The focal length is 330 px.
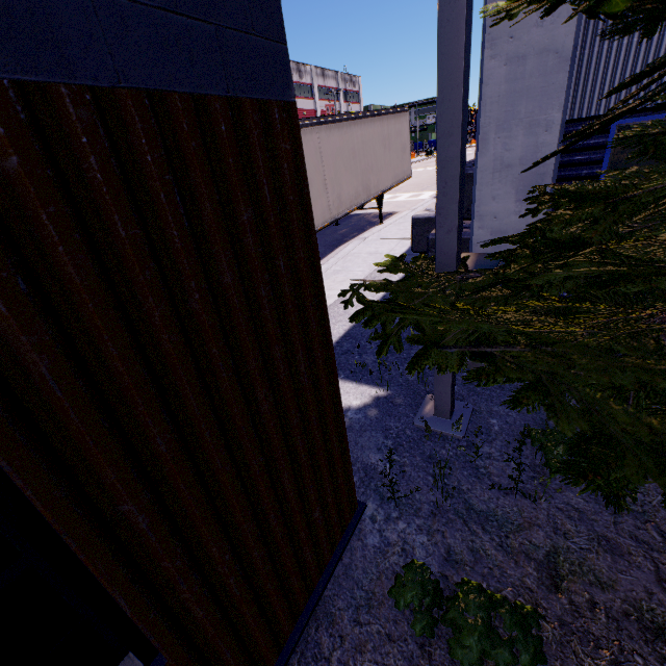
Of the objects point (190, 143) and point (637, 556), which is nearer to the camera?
point (190, 143)

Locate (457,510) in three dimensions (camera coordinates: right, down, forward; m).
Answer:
(1.05, 1.50, 2.81)

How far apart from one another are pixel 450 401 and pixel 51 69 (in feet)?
11.5

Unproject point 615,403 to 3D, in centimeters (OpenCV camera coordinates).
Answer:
(40, 10, 47)

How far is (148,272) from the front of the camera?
1.06 metres

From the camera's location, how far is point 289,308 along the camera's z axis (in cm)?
171

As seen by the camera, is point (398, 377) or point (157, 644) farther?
point (398, 377)

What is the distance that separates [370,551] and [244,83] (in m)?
3.08

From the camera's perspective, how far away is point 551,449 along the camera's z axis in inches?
114

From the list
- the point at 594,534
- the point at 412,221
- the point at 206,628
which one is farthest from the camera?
the point at 412,221

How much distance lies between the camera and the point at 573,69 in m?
3.74

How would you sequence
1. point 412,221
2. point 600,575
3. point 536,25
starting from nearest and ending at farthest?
point 600,575
point 536,25
point 412,221

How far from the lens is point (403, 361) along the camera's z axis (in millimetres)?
4691

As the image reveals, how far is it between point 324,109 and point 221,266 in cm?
6402

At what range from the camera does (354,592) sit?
241 cm

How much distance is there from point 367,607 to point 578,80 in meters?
5.74

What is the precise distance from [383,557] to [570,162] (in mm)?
5016

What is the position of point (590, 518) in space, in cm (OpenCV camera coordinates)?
(199, 143, 257)

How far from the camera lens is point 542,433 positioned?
111 inches

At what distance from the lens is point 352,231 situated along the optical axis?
13609 mm

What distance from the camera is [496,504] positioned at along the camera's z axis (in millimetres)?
2789

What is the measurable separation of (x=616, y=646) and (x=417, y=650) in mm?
1171
